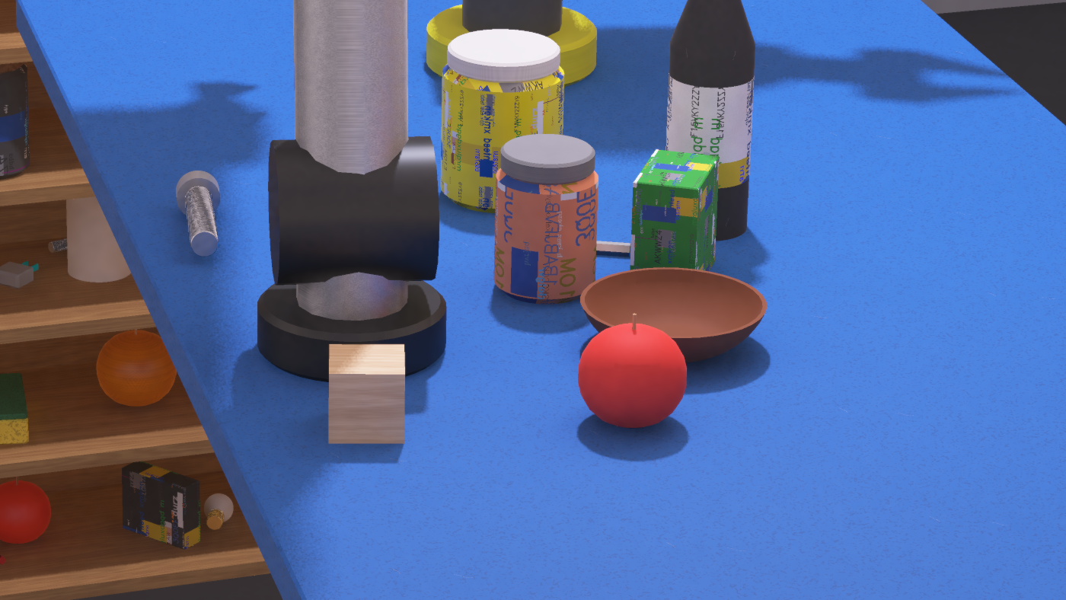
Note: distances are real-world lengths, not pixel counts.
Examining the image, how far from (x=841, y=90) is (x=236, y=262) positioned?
599mm

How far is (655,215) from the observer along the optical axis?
8.745 ft

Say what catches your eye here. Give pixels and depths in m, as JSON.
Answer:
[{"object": "bowl", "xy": [678, 307], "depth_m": 2.636}, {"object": "box", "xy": [675, 212], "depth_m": 2.661}]

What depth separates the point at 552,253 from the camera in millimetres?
2644

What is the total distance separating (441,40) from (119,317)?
91.8 centimetres

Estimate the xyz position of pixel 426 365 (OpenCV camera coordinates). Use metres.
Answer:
(-0.070, 0.043, 2.549)

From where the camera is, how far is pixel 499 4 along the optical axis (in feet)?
10.068

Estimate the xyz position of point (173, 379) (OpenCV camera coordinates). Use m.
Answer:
(-0.371, 0.082, 4.052)

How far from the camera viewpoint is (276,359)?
2543 mm

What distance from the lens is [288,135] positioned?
2965mm

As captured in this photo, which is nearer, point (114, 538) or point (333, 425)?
point (333, 425)

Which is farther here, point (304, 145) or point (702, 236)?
point (702, 236)

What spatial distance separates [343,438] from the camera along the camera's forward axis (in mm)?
2442

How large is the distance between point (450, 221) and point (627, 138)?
0.744 ft

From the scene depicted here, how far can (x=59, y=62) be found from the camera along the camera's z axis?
10.202ft

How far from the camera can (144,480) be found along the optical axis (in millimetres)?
4085

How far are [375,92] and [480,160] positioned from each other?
1.024 feet

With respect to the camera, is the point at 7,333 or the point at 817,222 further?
the point at 7,333
